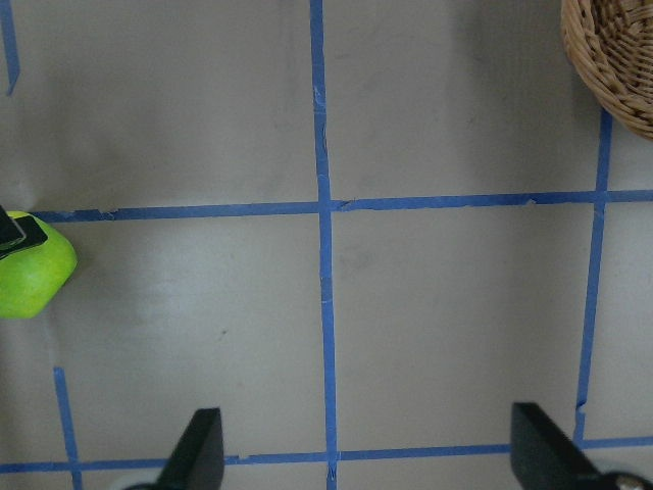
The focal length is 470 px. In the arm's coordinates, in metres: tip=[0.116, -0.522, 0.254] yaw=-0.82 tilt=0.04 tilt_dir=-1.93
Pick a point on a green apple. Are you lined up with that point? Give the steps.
Green apple: at (35, 273)
Going straight down, the gripper lands at: (337, 268)
Error right in the picture: about -0.226 m
Error up in the picture: about 0.016 m
Picture right, in the arm's axes = (cos(yaw), sin(yaw)) = (cos(-0.82), sin(-0.82)) = (0.682, -0.731)
Picture up, in the arm's axes = (-sin(yaw), cos(yaw)) = (0.731, 0.682)
Move = error right * picture right + error up * picture up = -0.226 * (0.682, -0.731) + 0.016 * (0.731, 0.682) = (-0.142, 0.176) m
New position = tip + move = (0.116, -0.522) + (-0.142, 0.176) = (-0.026, -0.346) m
Length of the move = sqrt((-0.142)^2 + 0.176^2) = 0.226 m
Lined up (within 0.02 m)? 0.226 >= 0.02, so no
